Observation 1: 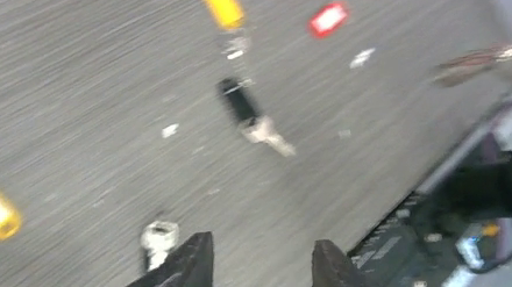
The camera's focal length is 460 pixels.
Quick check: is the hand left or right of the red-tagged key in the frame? left
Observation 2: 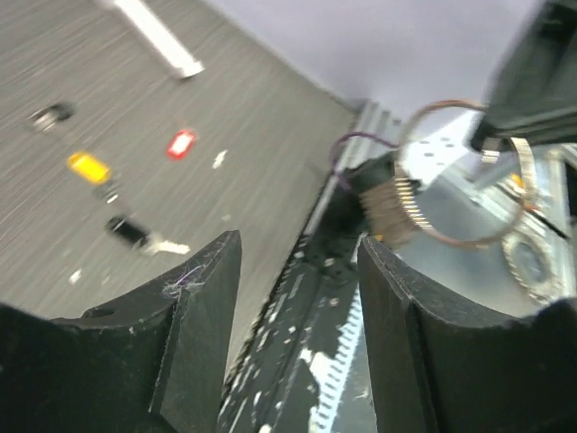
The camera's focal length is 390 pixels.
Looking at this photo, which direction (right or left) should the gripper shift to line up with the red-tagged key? left
